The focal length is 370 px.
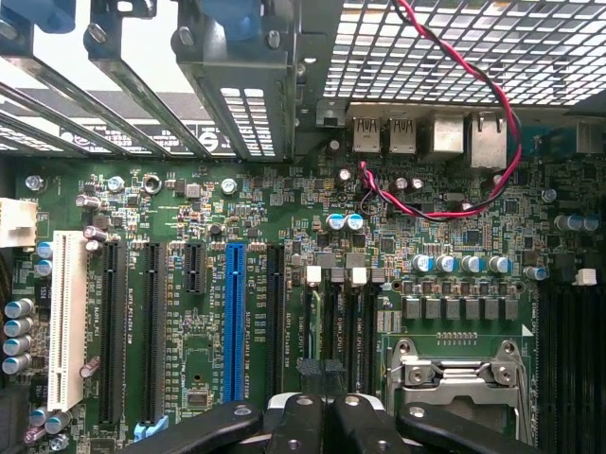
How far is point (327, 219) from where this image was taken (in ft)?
0.648

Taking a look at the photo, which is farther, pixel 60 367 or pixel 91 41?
pixel 60 367

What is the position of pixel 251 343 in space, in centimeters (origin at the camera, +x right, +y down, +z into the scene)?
(-2.7, 5.9, 19.5)

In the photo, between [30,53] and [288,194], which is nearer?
[30,53]

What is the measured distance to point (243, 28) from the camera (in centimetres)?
8.2

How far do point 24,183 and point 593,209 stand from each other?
1.005 ft

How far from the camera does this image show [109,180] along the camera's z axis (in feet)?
0.638

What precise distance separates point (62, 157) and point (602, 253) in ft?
0.965

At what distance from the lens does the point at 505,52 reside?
0.119 metres

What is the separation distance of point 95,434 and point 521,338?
0.230m

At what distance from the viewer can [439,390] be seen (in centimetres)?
18.9

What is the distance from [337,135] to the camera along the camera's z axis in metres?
0.192

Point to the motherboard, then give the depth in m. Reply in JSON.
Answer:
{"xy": [285, 218], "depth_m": 0.197}

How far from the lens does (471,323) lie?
198 mm

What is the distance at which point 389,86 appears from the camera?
14.9cm

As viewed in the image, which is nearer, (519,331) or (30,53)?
(30,53)

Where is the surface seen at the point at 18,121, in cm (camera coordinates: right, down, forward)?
(-10.7, -4.2, 13.9)
